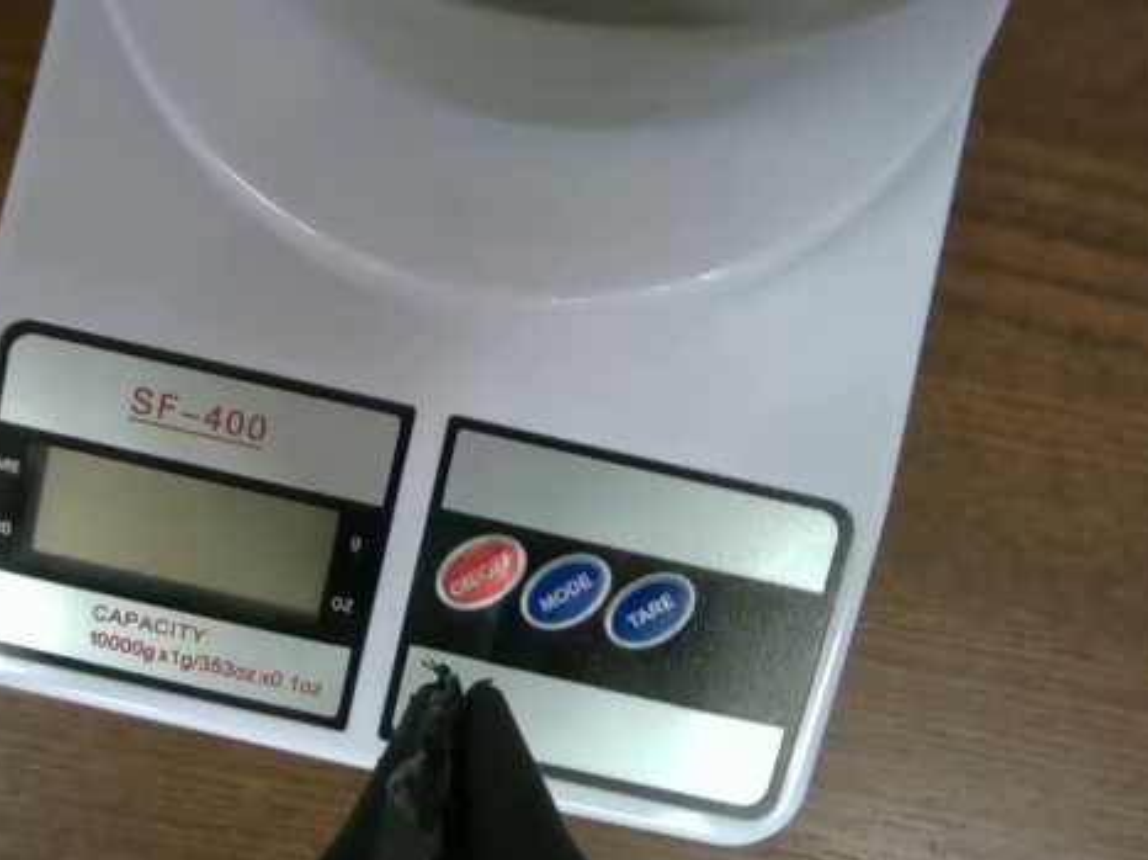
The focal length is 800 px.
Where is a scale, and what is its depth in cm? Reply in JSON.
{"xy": [459, 279], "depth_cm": 11.8}
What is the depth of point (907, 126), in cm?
11.7
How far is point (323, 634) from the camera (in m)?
0.134
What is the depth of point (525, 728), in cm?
13.5
